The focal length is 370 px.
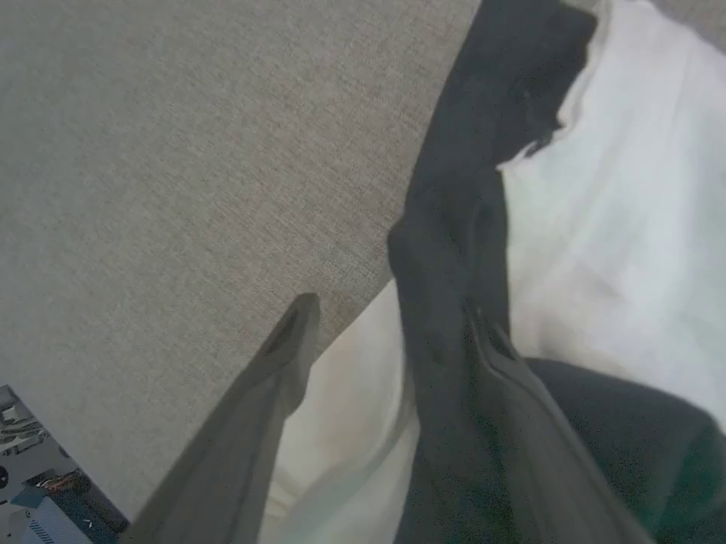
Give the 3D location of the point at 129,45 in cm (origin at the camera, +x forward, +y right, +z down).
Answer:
(15.7, -9.9, -9.7)

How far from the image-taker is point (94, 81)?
161 mm

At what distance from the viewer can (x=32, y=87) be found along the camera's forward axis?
16.8 cm

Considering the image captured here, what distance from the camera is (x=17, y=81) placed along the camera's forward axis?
17.1 cm

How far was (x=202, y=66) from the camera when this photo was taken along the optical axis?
0.148m

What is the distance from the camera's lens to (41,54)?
0.552ft

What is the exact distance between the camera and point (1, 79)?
6.82 inches

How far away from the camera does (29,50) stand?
170mm

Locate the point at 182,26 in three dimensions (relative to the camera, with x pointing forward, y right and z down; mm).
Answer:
(151, -73, -100)

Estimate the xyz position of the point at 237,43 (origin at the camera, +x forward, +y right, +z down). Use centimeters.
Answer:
(14.5, -4.9, -8.9)

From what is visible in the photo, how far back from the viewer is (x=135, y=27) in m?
0.156

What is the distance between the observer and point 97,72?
161mm
